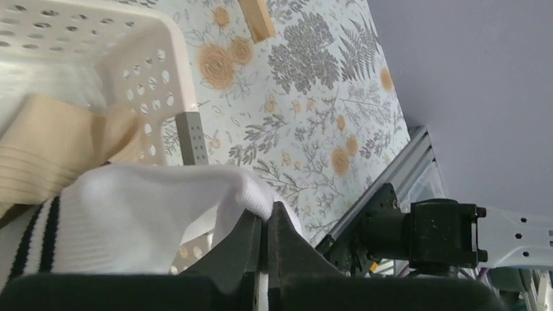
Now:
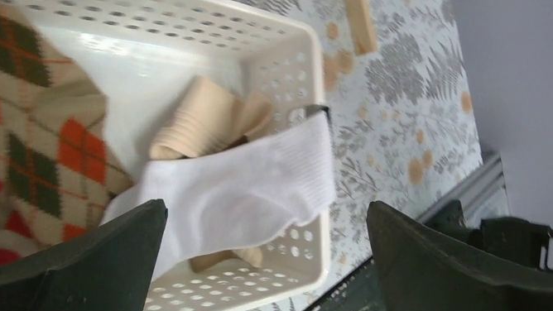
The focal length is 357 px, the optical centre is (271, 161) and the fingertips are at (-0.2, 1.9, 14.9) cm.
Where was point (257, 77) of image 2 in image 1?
[119, 84]
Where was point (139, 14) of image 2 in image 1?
out of view
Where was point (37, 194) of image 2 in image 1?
out of view
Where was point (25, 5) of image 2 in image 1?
out of view
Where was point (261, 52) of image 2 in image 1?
[115, 52]
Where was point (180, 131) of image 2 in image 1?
[0, 173]
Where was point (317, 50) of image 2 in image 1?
[178, 42]
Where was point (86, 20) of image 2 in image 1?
out of view
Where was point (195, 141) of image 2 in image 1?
[32, 181]
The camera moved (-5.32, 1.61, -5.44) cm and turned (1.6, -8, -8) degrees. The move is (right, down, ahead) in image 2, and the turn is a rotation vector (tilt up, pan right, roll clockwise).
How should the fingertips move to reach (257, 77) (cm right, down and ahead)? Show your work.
In image 1: (119, 84)
Lens distortion: small
With the camera's turn undone = (119, 84) rotated by (-1.6, 8, 8) degrees = (186, 82)
Shift in x = 186 − 257 = -71 px
Pixels from centre = 186 − 271 = -85 px
Depth = (focal length × move right − pixels from centre × move ahead) / shift = (357 × (-5.32) − (-85) × (-5.44)) / (-71) = (-1899.24 − 462.4) / (-71) = -2361.64 / (-71) = 33.3 cm
Right of the camera = (x − centre x) × depth / focal length = (257 − 271) × 33.3 / 357 = -1.3 cm
Down from the camera = (y − centre y) × depth / focal length = (77 − 161) × 33.3 / 357 = -7.8 cm
Offset = (right, down, depth) − fingertips = (-1.3, -7.8, 33.3) − (-0.2, 1.9, 14.9) = (-1.1, -9.7, 18.4) cm
Between the fingers? no
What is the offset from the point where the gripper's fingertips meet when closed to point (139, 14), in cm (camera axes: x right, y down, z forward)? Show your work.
In image 1: out of view, so can't triangulate
Depth by eye ≈ 24.1 cm
Right of the camera ≈ -9.0 cm
Down from the camera ≈ -10.1 cm
Offset = (right, down, depth) − fingertips = (-9.0, -10.1, 24.1) − (-0.2, 1.9, 14.9) = (-8.8, -12.0, 9.2) cm
Between the fingers? no
